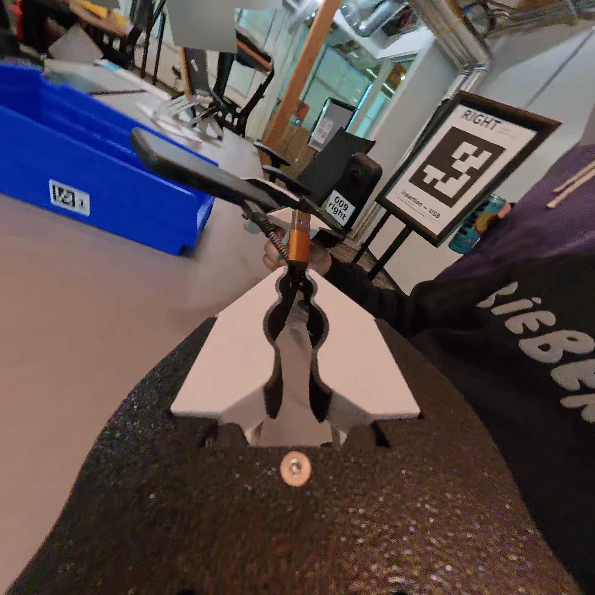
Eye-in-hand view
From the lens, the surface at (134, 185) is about 12.0 in away.
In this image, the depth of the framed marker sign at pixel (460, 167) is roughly 24.2 in.
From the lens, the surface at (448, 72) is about 127.6 in away.
